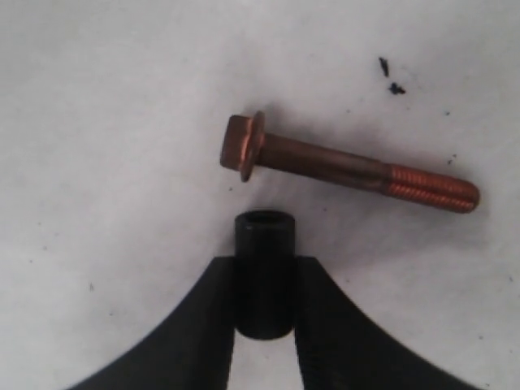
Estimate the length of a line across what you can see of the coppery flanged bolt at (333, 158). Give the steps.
Physical size ≈ 6.4 cm
Edge pixels: (222, 142), (444, 174)
Size in the image = √((444 - 222)² + (174 - 142)²) = 224 px
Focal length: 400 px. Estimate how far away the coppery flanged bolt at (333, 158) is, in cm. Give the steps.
Depth = focal length · physical size / size in the image = 400 · 6.4 / 224 = 11.4 cm
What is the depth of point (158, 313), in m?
0.134
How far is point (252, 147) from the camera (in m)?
0.106
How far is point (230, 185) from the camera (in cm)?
12.6
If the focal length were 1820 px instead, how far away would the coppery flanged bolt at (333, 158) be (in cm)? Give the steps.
Depth = focal length · physical size / size in the image = 1820 · 6.4 / 224 = 52.0 cm
